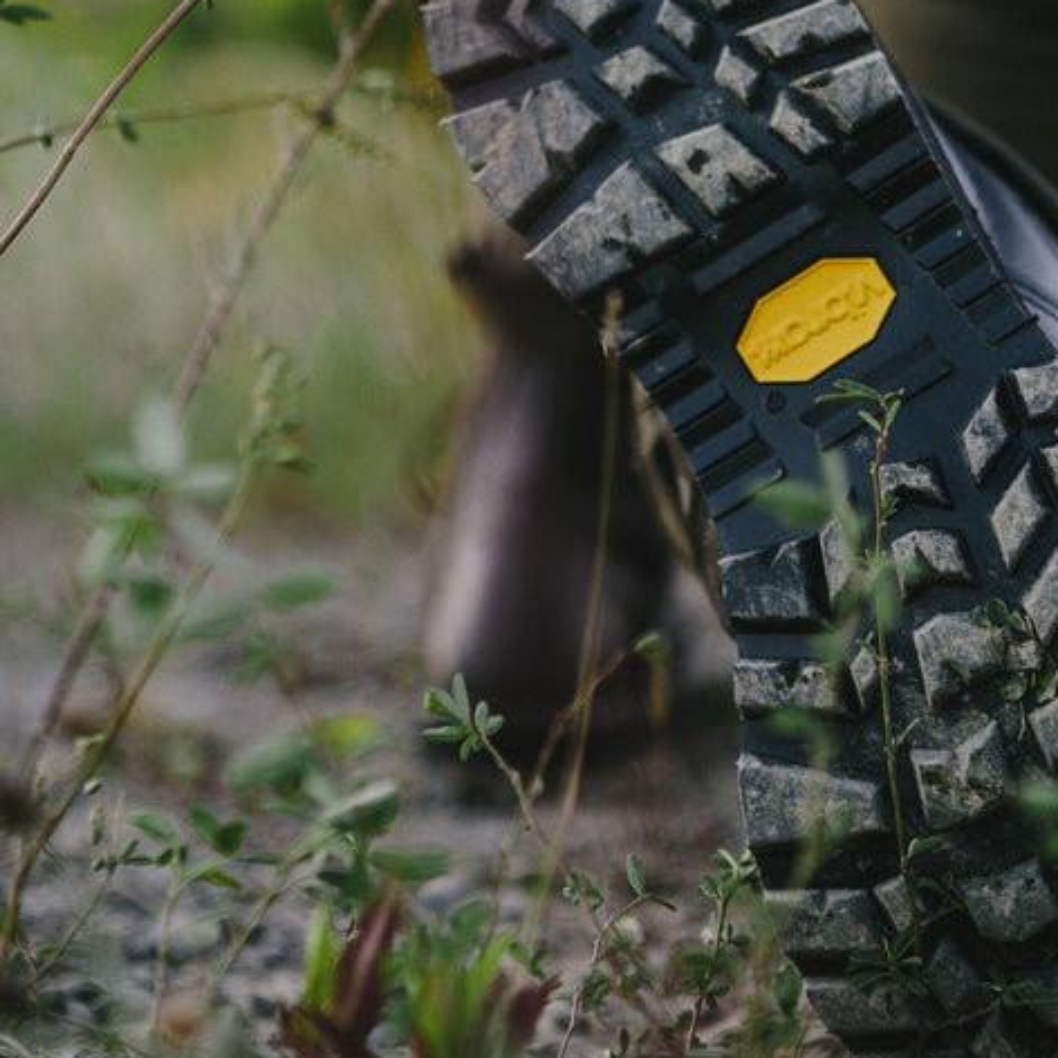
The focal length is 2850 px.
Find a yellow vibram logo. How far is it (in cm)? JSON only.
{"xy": [814, 319], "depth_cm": 57.0}
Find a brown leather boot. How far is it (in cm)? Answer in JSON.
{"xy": [545, 525], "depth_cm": 94.9}
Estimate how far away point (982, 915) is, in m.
0.537
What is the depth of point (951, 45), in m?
0.801
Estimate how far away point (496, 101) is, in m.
0.590
